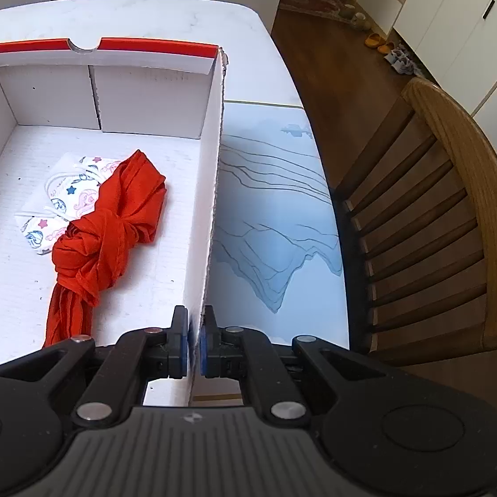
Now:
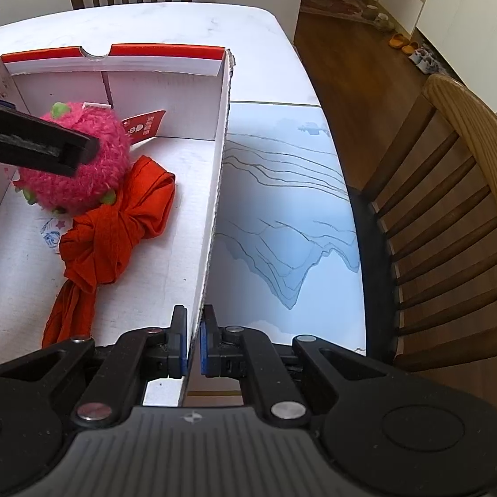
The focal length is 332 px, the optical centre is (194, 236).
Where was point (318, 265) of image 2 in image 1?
[302, 268]
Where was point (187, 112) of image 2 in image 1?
[172, 111]
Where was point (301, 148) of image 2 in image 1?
[283, 150]
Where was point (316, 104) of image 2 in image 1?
[298, 105]
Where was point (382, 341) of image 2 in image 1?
[356, 336]
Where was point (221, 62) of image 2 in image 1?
[213, 60]
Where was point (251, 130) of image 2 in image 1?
[234, 131]
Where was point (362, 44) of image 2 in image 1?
[337, 43]
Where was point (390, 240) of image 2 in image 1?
[364, 239]
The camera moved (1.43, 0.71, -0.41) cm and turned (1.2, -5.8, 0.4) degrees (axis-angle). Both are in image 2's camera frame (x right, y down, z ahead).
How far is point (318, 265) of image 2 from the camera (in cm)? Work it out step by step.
Match in image 1: (302, 268)
Lens distortion: too large to triangulate
Depth by eye ≈ 25.1 cm
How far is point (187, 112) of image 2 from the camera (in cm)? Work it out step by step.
Match in image 1: (172, 111)
Lens distortion: too large to triangulate
Depth by eye ≈ 27.2 cm
